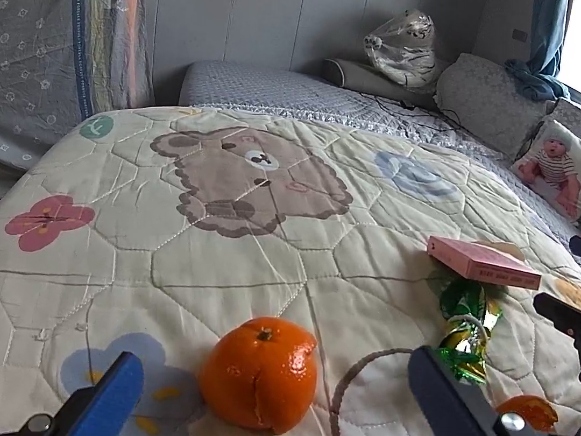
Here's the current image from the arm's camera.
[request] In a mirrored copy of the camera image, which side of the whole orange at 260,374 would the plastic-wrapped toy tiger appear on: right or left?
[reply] left
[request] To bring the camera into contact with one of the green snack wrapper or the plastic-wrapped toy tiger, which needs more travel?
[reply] the plastic-wrapped toy tiger
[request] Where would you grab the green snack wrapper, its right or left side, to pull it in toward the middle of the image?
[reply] left
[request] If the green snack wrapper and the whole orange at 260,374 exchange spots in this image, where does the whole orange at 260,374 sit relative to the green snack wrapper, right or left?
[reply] right
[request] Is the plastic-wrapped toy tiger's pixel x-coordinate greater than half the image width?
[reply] yes
